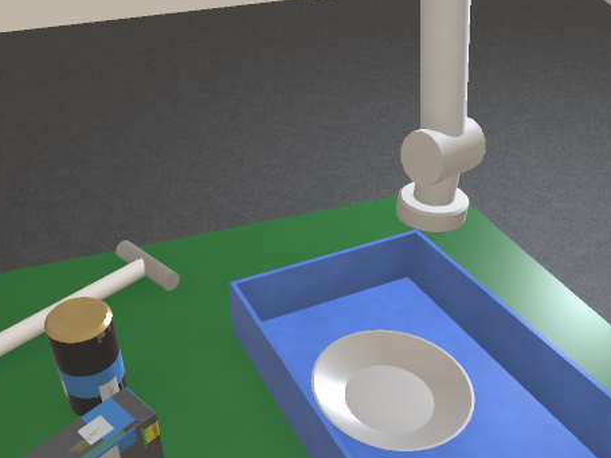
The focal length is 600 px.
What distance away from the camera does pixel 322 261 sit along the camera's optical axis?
29.25 inches

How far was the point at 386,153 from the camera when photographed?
9.192 feet

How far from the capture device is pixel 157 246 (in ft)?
2.886

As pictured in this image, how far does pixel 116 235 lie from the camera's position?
220.3 cm

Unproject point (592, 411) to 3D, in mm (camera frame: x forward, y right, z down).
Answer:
(598, 274, 177)

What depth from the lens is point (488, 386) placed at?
26.63 inches

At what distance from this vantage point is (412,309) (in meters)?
0.779

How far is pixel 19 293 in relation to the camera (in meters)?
0.778

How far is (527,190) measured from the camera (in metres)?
2.561

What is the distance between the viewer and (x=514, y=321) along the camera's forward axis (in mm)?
668
